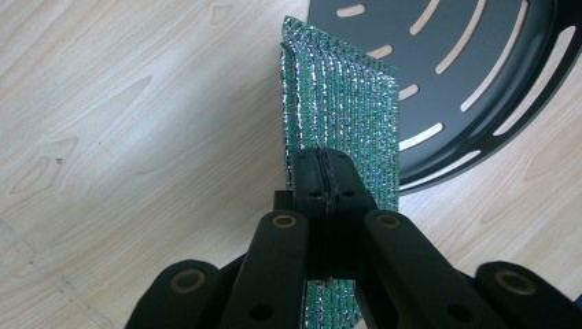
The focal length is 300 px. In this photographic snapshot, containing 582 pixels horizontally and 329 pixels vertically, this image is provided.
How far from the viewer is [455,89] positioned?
0.848 feet

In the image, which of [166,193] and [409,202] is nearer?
[166,193]

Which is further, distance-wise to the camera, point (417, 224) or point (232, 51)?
point (417, 224)

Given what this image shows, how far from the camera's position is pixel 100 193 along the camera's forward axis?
0.227m

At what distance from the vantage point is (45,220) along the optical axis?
22.3cm

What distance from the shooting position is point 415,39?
0.830 feet

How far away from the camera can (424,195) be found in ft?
0.851

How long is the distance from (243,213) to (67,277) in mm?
141

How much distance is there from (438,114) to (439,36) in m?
0.067

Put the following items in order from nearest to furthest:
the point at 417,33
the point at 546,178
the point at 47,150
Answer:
1. the point at 47,150
2. the point at 417,33
3. the point at 546,178

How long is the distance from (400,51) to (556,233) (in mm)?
227

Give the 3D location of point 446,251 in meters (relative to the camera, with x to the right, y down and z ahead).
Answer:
(0.139, 0.077, 0.264)

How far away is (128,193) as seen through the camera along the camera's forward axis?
0.752ft

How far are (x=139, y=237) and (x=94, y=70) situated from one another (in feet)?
0.434

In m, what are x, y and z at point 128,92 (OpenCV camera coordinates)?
(-0.125, -0.055, 0.227)

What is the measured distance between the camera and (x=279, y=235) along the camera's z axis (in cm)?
6.9

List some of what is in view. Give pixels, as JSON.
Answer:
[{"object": "glittery green rectangular sponge cloth", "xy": [343, 117]}]

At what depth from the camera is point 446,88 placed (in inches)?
10.14
